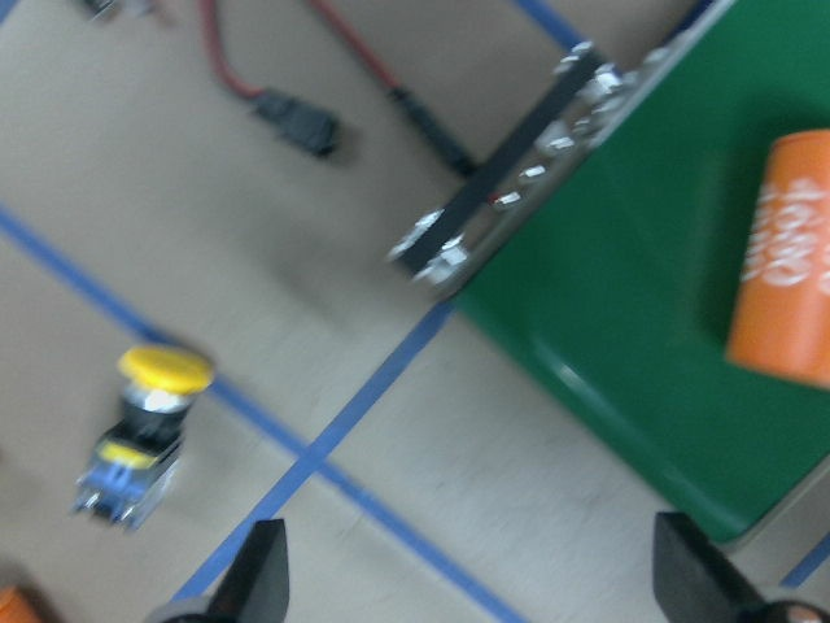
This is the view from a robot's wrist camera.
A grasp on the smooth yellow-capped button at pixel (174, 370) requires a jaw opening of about 0.021 m.
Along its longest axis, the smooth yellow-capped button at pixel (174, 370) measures 0.041 m.
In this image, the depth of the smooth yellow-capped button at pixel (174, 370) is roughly 0.274 m.
